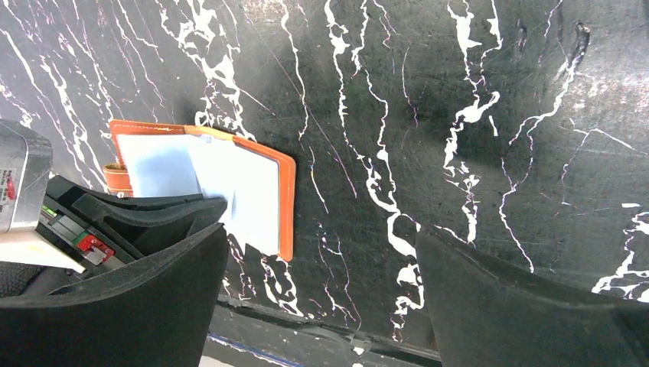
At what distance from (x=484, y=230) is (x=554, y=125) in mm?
72

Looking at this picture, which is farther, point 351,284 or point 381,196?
point 351,284

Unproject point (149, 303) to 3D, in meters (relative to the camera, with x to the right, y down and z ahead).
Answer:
(-0.044, 0.029, 0.083)

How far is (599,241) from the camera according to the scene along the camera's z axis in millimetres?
173

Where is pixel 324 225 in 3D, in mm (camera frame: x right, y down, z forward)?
(-1, 30, 259)

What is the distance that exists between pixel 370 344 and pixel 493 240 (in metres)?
0.172

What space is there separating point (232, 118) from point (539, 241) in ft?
0.710

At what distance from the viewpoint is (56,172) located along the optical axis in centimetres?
43.0

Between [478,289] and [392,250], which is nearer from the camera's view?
[478,289]

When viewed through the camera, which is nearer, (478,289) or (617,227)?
(478,289)

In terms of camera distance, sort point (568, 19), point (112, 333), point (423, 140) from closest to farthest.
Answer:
point (112, 333) < point (568, 19) < point (423, 140)

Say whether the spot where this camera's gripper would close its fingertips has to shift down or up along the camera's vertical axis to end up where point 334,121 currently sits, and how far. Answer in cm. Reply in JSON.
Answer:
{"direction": "up", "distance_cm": 6.0}

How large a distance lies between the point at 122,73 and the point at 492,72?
28.1 cm

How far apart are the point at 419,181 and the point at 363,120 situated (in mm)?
50

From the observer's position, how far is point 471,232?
205mm

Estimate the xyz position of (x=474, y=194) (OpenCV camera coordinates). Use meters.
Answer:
(0.087, 0.004, 0.192)

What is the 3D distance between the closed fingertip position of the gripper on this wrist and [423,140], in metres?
0.085

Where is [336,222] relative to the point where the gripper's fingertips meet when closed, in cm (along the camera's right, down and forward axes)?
(1.0, 0.7, 10.2)

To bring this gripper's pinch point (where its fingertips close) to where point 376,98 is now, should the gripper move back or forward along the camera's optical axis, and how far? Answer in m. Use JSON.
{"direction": "forward", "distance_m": 0.041}

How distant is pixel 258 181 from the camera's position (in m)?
0.256

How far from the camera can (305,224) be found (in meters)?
0.267

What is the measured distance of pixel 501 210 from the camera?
0.189 m

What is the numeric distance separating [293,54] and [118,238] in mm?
146

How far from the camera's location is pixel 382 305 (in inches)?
10.79

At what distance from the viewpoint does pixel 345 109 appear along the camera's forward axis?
20.2 centimetres

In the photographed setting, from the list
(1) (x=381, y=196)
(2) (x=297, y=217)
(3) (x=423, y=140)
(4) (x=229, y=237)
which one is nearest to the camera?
(3) (x=423, y=140)

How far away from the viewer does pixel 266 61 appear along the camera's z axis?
8.27 inches
